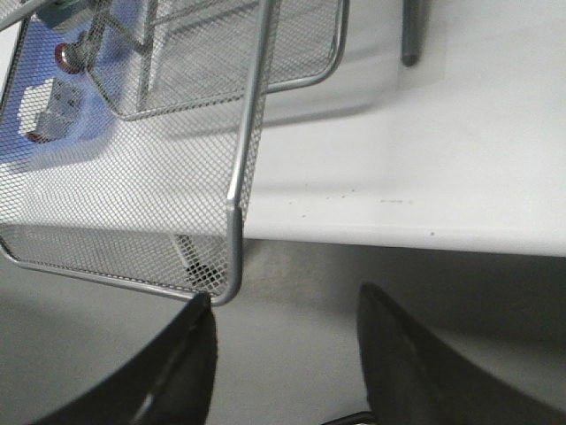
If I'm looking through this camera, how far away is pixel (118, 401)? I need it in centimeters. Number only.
6.7
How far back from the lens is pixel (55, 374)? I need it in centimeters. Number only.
160.3
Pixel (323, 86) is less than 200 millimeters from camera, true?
No.
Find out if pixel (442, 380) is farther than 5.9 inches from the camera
No.
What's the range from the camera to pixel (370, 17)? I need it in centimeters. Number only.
31.3
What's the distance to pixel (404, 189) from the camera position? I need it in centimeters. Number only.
26.7
